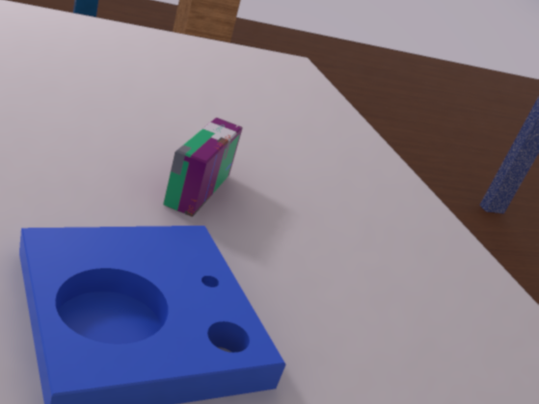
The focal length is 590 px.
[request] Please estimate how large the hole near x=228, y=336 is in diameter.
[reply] 14 mm
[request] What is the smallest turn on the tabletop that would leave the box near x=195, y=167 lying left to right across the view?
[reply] 74 deg
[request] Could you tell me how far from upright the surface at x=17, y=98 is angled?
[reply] 90 deg
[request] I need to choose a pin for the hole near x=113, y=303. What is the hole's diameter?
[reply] 36 mm
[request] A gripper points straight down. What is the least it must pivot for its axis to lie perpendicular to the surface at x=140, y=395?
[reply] 90 deg
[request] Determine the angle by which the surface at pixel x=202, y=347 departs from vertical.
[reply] 90 deg
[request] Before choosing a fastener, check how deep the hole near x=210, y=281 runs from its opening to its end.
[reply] 3 mm
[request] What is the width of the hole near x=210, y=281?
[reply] 7 mm
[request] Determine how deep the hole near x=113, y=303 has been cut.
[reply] 11 mm
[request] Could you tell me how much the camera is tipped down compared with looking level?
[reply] 28 deg
